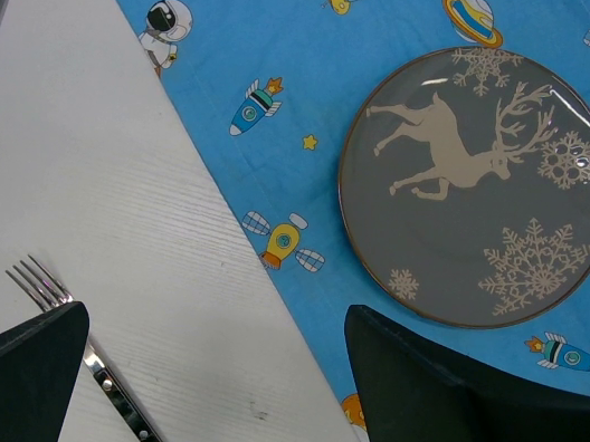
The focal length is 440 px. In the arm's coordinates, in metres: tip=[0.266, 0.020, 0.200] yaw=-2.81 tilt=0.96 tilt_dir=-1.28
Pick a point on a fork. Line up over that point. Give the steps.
Fork: pixel (31, 277)
Where the gripper would land: (212, 303)
Offset right in the picture ≈ -0.139 m
Offset up in the picture ≈ 0.020 m
Picture right, in the arm's axes = (cos(yaw), sin(yaw)) = (cos(-2.81), sin(-2.81)) = (-0.946, -0.326)
Picture up, in the arm's axes = (-sin(yaw), cos(yaw)) = (0.326, -0.946)
Move = offset right * picture right + offset up * picture up = -0.139 * (-0.946, -0.326) + 0.020 * (0.326, -0.946) = (0.138, 0.026) m
New position = tip + move = (0.266, 0.020) + (0.138, 0.026) = (0.404, 0.046) m
Distance to move = sqrt(0.138^2 + 0.026^2) = 0.140 m
Lined up to begin with (within 0.02 m)? 0.140 >= 0.02, so no
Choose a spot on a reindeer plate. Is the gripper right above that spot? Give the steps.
Reindeer plate: pixel (466, 172)
Where the gripper would land: (212, 303)
Offset right in the picture ≈ 0.197 m
Offset up in the picture ≈ 0.102 m
Picture right, in the arm's axes = (cos(yaw), sin(yaw)) = (cos(-2.81), sin(-2.81)) = (-0.946, -0.326)
Picture up, in the arm's axes = (-sin(yaw), cos(yaw)) = (0.326, -0.946)
Move = offset right * picture right + offset up * picture up = 0.197 * (-0.946, -0.326) + 0.102 * (0.326, -0.946) = (-0.153, -0.161) m
New position = tip + move = (0.266, 0.020) + (-0.153, -0.161) = (0.113, -0.141) m
Distance to move = sqrt((-0.153)^2 + (-0.161)^2) = 0.222 m
Lined up (within 0.02 m)? 0.222 >= 0.02, so no
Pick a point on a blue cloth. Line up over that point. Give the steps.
Blue cloth: pixel (320, 49)
Where the gripper would land: (212, 303)
Offset right in the picture ≈ 0.084 m
Offset up in the picture ≈ 0.200 m
Picture right, in the arm's axes = (cos(yaw), sin(yaw)) = (cos(-2.81), sin(-2.81)) = (-0.946, -0.326)
Picture up, in the arm's axes = (-sin(yaw), cos(yaw)) = (0.326, -0.946)
Move = offset right * picture right + offset up * picture up = 0.084 * (-0.946, -0.326) + 0.200 * (0.326, -0.946) = (-0.014, -0.217) m
New position = tip + move = (0.266, 0.020) + (-0.014, -0.217) = (0.252, -0.197) m
Distance to move = sqrt((-0.014)^2 + (-0.217)^2) = 0.217 m
Lined up to begin with (within 0.02 m)? 0.217 >= 0.02, so no
